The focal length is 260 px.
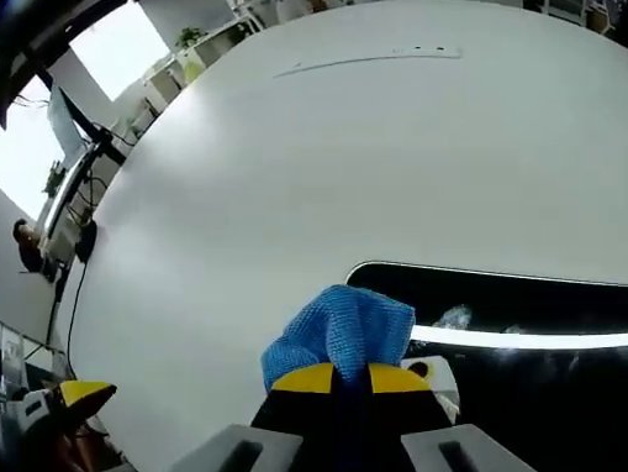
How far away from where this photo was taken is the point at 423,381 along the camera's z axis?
0.08m

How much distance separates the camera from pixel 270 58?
47.9cm

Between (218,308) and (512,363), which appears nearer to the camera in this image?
(512,363)

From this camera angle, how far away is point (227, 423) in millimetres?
139

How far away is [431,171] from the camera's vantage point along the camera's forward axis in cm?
18.0

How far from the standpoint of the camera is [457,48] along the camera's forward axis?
27.7cm

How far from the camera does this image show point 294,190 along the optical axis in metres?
0.22

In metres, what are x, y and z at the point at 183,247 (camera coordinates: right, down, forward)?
(-0.133, 0.011, 0.240)

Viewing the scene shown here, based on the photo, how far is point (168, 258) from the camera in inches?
9.54

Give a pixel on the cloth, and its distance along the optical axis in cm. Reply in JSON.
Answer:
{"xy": [341, 334], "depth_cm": 10.0}

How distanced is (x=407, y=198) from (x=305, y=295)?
0.324 ft

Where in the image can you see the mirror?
[544,368]

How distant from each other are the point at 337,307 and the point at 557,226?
0.532 ft

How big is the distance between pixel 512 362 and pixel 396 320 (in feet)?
0.24

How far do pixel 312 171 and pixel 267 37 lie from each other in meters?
0.77

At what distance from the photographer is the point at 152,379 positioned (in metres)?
0.18

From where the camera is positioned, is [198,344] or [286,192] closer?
[198,344]

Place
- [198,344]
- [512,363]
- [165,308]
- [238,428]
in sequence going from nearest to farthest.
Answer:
1. [238,428]
2. [512,363]
3. [198,344]
4. [165,308]

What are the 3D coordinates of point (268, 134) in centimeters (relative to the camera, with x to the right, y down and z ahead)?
(-5.5, -11.9, 28.5)
